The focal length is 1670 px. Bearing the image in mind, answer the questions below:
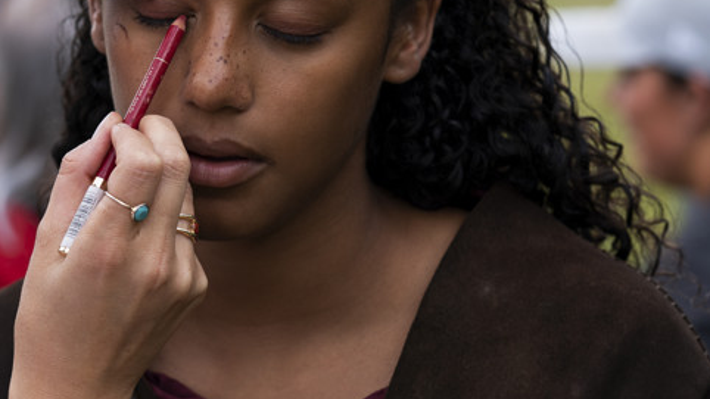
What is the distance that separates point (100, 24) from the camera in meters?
1.88

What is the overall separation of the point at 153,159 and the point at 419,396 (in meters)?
0.40

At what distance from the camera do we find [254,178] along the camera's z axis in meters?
1.75

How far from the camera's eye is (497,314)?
1.76m

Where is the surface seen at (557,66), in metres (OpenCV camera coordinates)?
(0.24, -0.16, 2.01)

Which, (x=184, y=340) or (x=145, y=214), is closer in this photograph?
(x=145, y=214)

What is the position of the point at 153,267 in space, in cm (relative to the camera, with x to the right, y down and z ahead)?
(-18, 6, 151)

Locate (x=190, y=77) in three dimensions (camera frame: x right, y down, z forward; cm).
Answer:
(-17, -12, 169)

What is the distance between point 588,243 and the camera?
1834 millimetres

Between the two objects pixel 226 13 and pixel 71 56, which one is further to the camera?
pixel 71 56

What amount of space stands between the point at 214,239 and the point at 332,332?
18 centimetres

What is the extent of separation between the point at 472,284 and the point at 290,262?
0.74 ft

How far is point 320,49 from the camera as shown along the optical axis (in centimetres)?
174

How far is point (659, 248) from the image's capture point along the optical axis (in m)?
1.99

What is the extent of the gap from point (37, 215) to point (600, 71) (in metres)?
8.14

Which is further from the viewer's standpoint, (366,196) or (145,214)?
(366,196)

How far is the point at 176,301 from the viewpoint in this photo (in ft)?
5.08

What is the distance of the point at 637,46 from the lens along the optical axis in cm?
339

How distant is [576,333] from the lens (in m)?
1.74

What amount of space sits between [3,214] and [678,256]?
4.75ft

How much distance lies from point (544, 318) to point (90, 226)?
52 centimetres
